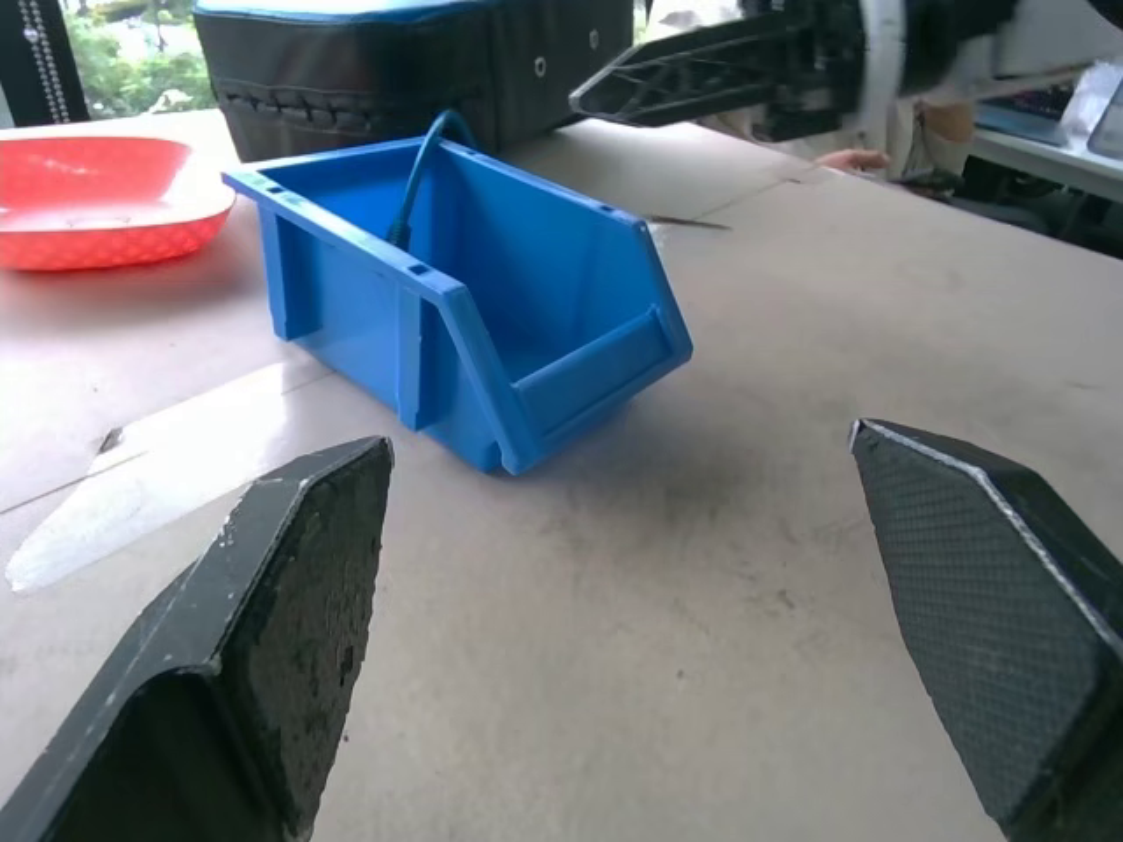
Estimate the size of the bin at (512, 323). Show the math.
Actual size ~ 16.4 cm
Opposite edges: (260, 220), (651, 381)
Size in pixels = sqrt((651 - 260)**2 + (381 - 220)**2) = 423 px
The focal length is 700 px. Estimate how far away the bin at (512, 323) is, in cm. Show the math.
Depth = focal length * actual size / size in pixels = 700 * 16.4 / 423 = 27.1 cm
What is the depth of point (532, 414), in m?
0.22
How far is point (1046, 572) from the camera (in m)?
0.06
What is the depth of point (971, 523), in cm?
7.3
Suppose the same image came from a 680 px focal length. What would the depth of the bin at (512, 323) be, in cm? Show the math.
Depth = focal length * actual size / size in pixels = 680 * 16.4 / 423 = 26.4 cm
